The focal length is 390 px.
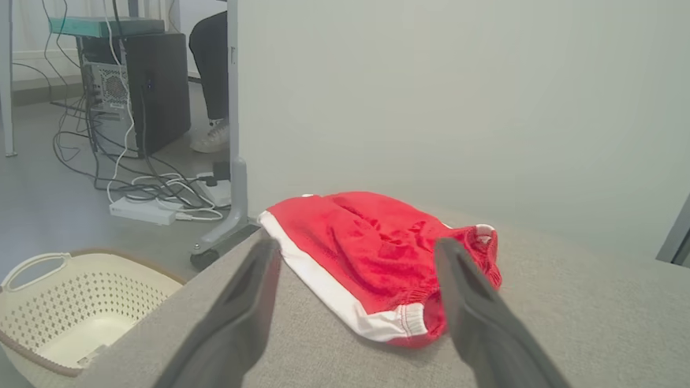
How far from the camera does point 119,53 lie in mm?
1252

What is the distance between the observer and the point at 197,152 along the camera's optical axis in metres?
1.794

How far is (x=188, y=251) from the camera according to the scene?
1.090 m

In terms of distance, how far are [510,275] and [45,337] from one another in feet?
2.667

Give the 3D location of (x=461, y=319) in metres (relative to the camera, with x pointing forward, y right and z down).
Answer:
(0.080, 0.024, 0.026)

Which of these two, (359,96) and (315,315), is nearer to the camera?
(315,315)

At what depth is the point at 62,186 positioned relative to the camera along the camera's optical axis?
1318 mm

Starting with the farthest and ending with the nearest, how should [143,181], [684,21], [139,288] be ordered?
[143,181] → [139,288] → [684,21]

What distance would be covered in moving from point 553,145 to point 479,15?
27.0 centimetres

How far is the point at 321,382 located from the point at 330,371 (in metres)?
0.011

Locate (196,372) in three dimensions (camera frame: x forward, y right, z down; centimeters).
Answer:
(6.8, -2.6, 3.1)

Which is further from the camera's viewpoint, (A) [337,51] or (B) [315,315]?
(A) [337,51]

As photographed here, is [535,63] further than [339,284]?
Yes

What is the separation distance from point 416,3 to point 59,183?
128.8 centimetres

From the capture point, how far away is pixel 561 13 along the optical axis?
631 mm

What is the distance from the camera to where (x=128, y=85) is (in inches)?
51.55

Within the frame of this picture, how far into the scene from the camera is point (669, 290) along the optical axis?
38.8cm

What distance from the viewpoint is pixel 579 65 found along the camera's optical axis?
2.125 ft

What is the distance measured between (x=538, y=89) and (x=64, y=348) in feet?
3.181

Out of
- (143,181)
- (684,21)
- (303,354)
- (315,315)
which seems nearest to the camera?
(303,354)

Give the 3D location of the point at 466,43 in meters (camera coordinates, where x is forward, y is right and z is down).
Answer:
(0.692, 0.218, -0.268)

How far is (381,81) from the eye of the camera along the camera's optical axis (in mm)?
763

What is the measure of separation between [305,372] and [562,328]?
0.694 feet
